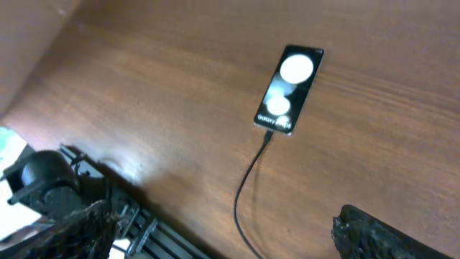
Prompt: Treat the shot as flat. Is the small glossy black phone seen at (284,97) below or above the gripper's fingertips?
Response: above

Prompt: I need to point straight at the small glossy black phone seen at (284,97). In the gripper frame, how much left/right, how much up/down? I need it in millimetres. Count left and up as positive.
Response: (-97, -48)

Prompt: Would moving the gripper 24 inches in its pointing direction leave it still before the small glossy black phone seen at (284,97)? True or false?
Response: false

